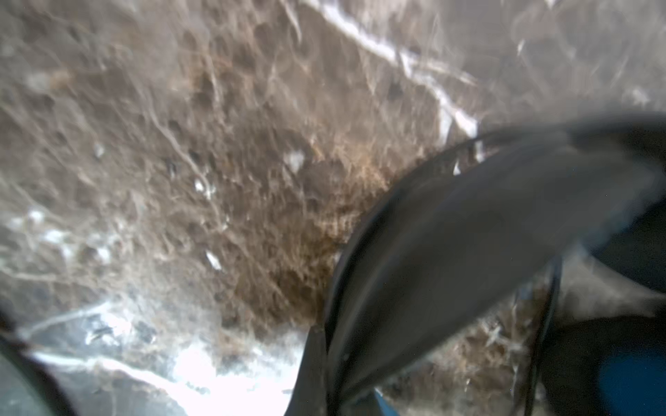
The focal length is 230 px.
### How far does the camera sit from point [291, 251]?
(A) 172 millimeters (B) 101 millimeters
B

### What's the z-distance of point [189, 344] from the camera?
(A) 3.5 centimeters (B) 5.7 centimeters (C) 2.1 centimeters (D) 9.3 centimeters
D

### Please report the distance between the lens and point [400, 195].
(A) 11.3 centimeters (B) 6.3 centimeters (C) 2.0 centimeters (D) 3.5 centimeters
A

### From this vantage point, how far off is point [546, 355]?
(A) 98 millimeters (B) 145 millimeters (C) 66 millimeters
B

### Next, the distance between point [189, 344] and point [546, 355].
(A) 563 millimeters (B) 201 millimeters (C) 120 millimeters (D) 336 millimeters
B

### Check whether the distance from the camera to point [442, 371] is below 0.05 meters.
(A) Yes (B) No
B

